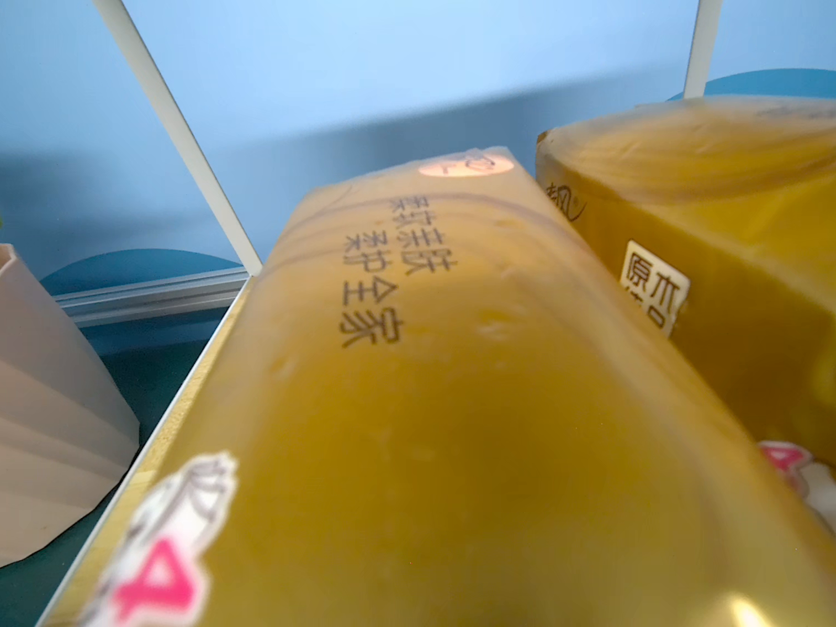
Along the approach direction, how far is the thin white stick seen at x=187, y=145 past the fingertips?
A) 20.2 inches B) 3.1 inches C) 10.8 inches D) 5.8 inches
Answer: D) 5.8 inches
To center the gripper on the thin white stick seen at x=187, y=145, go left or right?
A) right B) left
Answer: B) left
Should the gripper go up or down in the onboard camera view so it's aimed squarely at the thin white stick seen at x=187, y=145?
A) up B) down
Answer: A) up
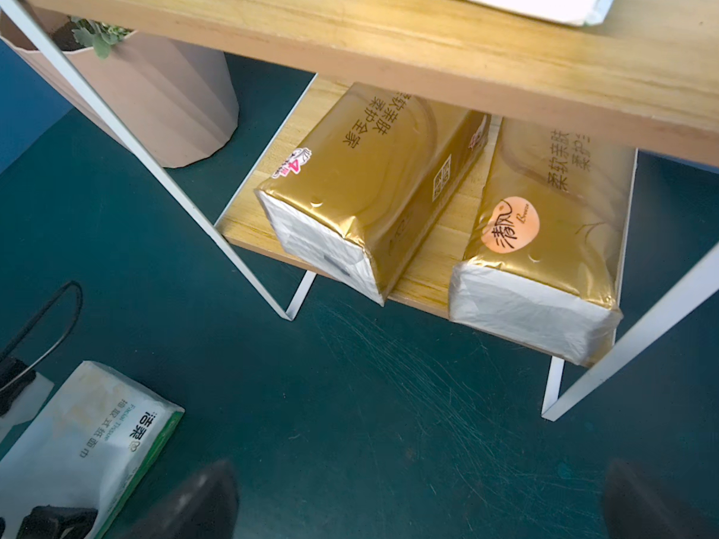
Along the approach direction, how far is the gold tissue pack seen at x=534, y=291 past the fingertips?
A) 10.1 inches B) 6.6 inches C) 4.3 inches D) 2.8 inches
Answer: C) 4.3 inches
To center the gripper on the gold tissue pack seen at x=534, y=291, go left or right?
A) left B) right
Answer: B) right
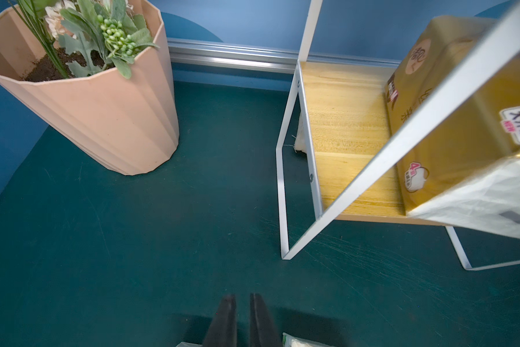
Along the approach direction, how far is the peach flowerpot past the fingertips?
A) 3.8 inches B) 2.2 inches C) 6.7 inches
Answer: C) 6.7 inches
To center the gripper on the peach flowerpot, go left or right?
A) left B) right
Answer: A) left
